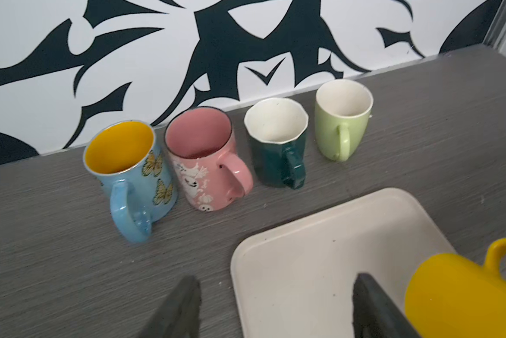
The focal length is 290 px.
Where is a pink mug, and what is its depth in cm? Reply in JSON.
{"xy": [201, 144], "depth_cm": 40.9}
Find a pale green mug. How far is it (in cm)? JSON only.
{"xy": [342, 97], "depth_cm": 45.8}
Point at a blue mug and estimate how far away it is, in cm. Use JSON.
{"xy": [123, 154], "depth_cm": 39.3}
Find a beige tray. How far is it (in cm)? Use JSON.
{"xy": [296, 266], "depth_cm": 36.4}
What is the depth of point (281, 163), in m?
0.383
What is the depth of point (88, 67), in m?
0.476
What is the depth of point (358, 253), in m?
0.372
